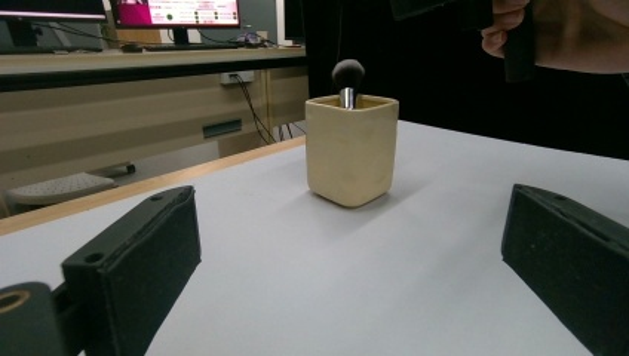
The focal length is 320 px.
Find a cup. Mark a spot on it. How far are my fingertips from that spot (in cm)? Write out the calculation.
Where the fingertips would meet: at (342, 199), depth ~ 11.4 cm
Cup: at (350, 152), depth ~ 32.1 cm
Forward = object depth - fingertip depth = 32.1 - 11.4 = 20.7 cm
Right of the fingertips ~ 2.6 cm
Down from the fingertips ~ -3.4 cm
Total distance = sqrt(forward**2 + right**2 + down**2) = sqrt(20.7**2 + 2.6**2 + (-3.4)**2) = 21.1 cm
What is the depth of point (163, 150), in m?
1.432
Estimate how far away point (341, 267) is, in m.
0.264
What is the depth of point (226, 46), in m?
1.621
